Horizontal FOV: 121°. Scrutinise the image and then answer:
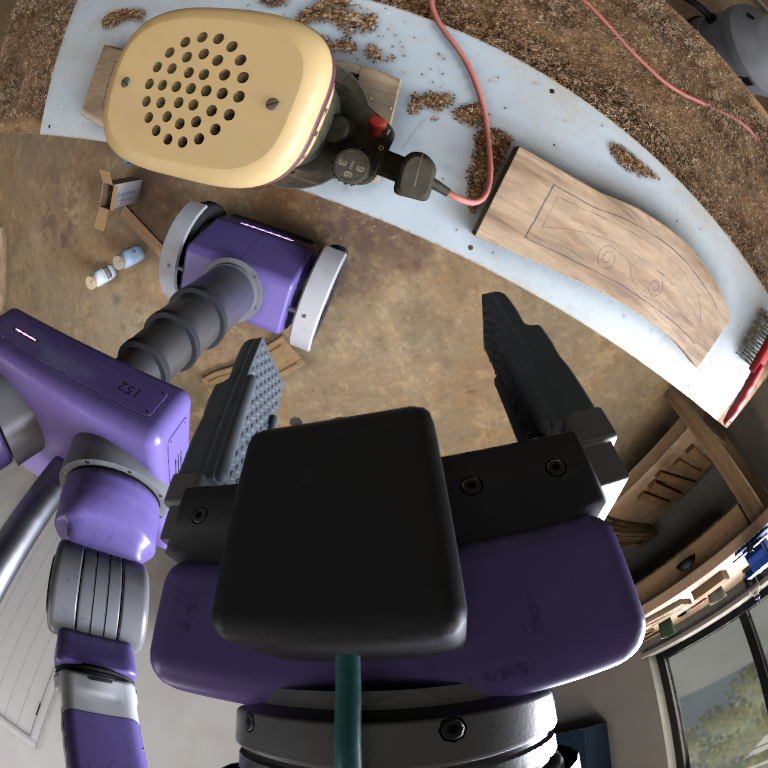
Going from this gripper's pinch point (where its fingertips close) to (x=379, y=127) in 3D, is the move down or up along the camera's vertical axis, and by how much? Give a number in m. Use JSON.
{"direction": "up", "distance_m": 0.207}

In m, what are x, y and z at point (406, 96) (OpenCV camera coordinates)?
(0.027, -0.350, 0.344)

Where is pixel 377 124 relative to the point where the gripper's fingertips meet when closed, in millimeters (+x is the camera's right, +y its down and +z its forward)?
(-2, -208, 104)

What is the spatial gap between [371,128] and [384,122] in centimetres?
1.7

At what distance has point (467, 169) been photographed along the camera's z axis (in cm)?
39.1

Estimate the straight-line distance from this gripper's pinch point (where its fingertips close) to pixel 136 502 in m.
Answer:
0.36

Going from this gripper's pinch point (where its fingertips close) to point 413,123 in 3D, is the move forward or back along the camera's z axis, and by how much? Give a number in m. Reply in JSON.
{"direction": "forward", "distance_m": 0.207}

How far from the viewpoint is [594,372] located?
4.619 ft

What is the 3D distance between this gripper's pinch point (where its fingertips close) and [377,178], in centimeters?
31.9

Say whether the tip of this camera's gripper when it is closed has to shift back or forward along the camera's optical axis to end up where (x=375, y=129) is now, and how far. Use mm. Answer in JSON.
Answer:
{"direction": "forward", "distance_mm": 112}

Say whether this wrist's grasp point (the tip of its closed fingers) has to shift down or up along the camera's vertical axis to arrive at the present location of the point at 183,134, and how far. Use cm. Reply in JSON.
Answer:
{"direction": "up", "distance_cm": 12.2}

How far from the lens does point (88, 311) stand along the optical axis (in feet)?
4.56

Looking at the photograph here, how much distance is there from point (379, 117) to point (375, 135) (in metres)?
0.03

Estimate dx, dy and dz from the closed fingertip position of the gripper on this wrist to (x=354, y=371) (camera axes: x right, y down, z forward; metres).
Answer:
(-0.118, -0.032, 1.334)

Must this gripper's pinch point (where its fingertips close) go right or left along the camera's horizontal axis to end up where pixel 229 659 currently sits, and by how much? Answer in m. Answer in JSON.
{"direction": "left", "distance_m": 0.023}

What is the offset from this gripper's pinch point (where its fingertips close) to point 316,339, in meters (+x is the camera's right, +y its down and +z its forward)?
(-0.265, -0.158, 1.262)

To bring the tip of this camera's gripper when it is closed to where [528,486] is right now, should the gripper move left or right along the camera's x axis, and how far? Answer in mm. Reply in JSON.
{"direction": "right", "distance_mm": 32}

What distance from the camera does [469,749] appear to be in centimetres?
2.9

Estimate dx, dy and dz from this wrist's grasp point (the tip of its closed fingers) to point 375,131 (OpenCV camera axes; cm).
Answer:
(-0.4, -21.3, 12.1)
